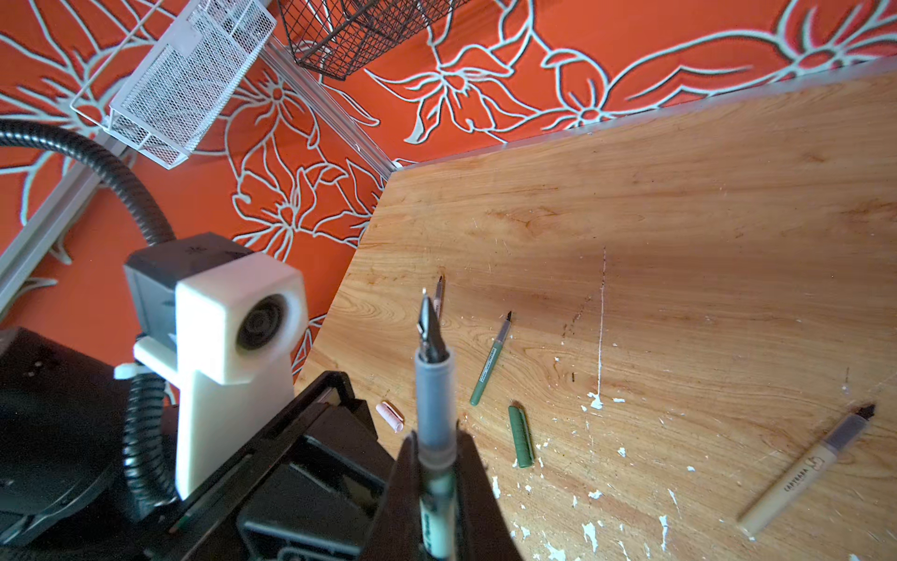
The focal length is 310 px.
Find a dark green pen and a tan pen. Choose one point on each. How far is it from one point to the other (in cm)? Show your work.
Dark green pen: pixel (506, 328), depth ≈ 41.7 cm
Tan pen: pixel (801, 466), depth ≈ 22.5 cm
Offset across the image ≈ 18.1 cm
Depth offset = 41.7 − 22.5 = 19.2 cm
Distance = √(offset across the image² + depth offset²) = √(18.1² + 19.2²) = 26.4 cm
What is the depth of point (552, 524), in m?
0.302
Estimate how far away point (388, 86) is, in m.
0.609
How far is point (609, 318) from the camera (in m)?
0.351
